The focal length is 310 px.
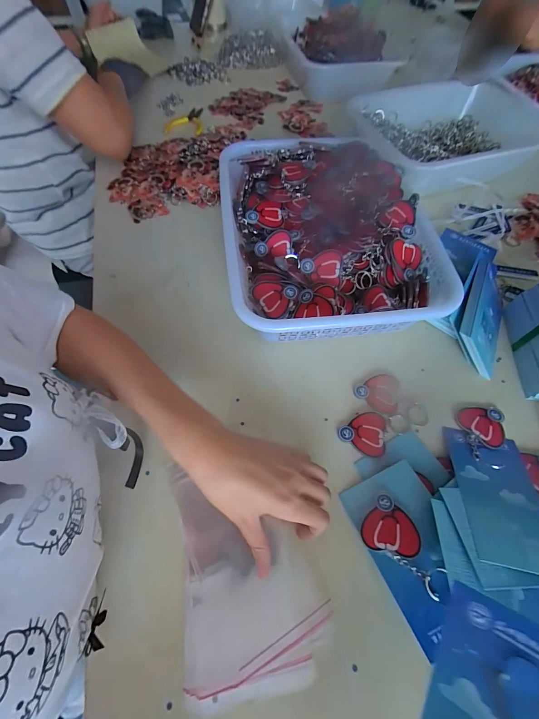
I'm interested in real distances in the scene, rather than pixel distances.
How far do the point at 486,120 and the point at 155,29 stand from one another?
96.8 centimetres

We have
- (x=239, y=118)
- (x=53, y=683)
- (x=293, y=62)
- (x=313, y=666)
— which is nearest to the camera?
(x=53, y=683)

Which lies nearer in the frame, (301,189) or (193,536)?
(193,536)

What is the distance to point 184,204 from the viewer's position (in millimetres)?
537

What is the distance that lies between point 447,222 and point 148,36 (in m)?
1.088

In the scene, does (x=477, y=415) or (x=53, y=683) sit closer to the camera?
(x=53, y=683)

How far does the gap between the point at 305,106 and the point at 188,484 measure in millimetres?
822

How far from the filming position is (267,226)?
0.431m

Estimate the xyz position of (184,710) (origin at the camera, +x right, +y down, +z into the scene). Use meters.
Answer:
(-0.065, 0.270, 0.236)

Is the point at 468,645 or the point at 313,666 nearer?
the point at 468,645

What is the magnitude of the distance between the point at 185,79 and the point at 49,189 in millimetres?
483

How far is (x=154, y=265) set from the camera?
486 millimetres

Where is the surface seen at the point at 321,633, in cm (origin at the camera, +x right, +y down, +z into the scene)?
(4.4, 23.2, 26.0)

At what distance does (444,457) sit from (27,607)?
1.201 feet

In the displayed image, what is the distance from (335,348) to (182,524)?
0.861ft

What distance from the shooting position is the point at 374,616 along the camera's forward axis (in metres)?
0.262

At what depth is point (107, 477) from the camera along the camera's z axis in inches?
12.41

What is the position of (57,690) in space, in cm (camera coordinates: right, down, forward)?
(-12.6, 19.7, 18.3)

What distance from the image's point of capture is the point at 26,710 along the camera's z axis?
0.516ft

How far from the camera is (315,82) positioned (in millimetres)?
743

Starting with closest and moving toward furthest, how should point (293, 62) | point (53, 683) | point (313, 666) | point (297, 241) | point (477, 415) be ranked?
point (53, 683), point (313, 666), point (477, 415), point (297, 241), point (293, 62)

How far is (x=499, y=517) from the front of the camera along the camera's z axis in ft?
0.938

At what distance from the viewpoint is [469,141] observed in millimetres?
641
